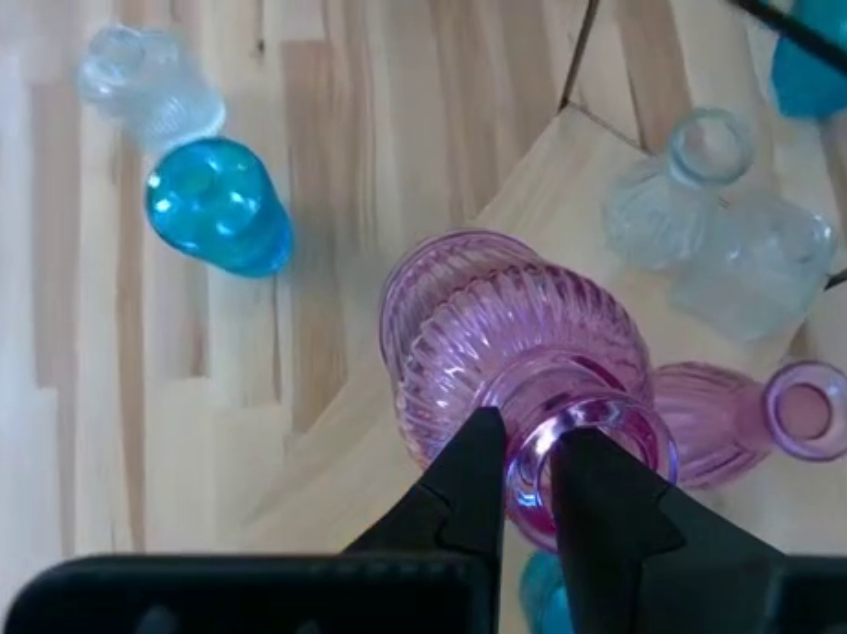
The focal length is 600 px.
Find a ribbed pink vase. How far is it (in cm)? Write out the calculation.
Position in the image: (508, 338)
Edges: (407, 443), (628, 315)
Size in pixels = sqrt((628 - 407)^2 + (443 - 315)^2) = 255 px
Real size: about 5.7 cm
Distance from the camera = focal length * real size / size in pixels = 600 * 5.7 / 255 = 13.4 cm
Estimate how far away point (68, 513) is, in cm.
37.1
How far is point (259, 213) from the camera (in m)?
0.333
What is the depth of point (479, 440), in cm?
9.0
